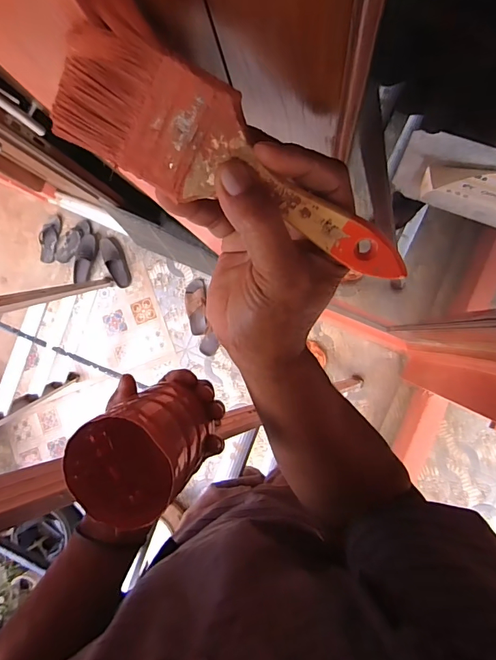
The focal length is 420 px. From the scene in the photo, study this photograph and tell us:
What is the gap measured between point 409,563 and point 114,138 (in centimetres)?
34.3

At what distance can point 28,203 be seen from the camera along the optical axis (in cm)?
211.9

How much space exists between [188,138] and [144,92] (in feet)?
0.094

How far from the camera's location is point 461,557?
31.9 cm

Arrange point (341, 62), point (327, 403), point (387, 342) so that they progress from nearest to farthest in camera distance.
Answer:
point (341, 62) < point (327, 403) < point (387, 342)

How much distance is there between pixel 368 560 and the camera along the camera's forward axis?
0.325 metres

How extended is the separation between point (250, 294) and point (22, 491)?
0.334 m

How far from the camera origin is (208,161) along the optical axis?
0.700 feet

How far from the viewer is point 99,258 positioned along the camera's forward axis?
6.779 ft

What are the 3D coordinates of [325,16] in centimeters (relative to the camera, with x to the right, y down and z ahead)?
(2.9, -11.9, 15.2)

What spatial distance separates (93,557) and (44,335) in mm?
1268

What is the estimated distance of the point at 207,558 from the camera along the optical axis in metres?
0.378

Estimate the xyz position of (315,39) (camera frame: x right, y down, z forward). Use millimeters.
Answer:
(28, -120, 166)

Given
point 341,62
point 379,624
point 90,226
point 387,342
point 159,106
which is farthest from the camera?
point 90,226

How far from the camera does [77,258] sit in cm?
207.6

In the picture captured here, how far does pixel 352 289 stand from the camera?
6.290 ft

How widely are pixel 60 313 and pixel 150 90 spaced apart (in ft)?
4.912

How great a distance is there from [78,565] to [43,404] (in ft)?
6.312

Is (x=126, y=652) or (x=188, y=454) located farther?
(x=188, y=454)

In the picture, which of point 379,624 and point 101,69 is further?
point 379,624

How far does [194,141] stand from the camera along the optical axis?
20.9 centimetres

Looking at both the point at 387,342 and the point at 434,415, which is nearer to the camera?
the point at 434,415

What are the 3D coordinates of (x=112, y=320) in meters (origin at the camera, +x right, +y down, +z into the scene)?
(-0.678, -0.054, 2.090)
